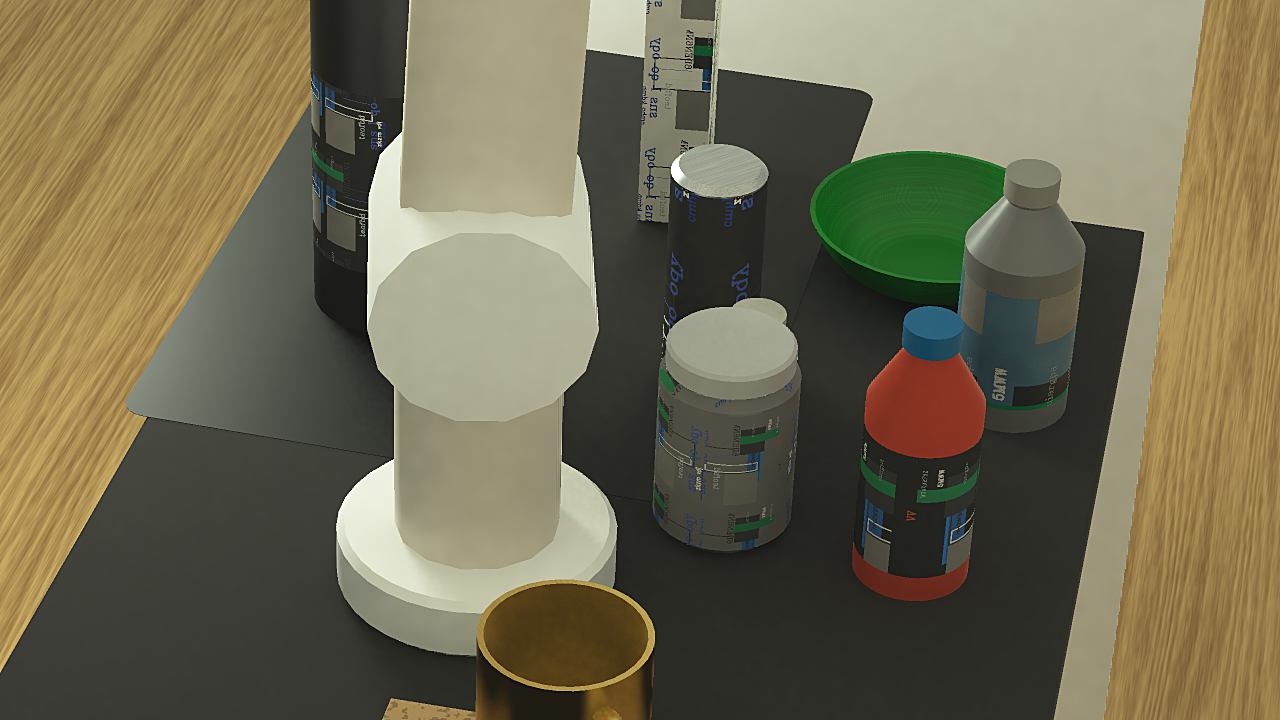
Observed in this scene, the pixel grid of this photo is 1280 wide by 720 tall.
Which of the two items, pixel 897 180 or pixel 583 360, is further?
pixel 897 180

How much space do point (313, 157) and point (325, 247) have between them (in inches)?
2.08

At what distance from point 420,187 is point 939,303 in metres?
0.461

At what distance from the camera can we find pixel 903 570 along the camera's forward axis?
6.156ft

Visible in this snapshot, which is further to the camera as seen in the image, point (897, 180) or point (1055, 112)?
point (1055, 112)

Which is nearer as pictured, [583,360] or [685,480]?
[583,360]

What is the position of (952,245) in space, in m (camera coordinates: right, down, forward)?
(0.185, -0.068, 2.164)

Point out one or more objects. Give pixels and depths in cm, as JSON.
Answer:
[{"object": "bottle", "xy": [1022, 300], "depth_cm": 196.5}, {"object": "can", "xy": [714, 231], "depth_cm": 197.2}]

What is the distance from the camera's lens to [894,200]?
2.180 m

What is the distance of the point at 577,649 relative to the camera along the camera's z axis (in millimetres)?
1671

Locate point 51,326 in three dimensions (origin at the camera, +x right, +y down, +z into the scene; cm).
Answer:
(-55.9, -3.2, 346.6)

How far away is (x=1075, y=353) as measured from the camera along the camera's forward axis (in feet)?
6.829

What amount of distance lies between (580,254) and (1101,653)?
1155 mm

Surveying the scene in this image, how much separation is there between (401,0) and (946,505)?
15.76 inches

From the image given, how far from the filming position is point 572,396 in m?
2.027

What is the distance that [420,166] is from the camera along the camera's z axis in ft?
5.645

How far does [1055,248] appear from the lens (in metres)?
1.960

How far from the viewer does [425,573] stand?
1.834 m
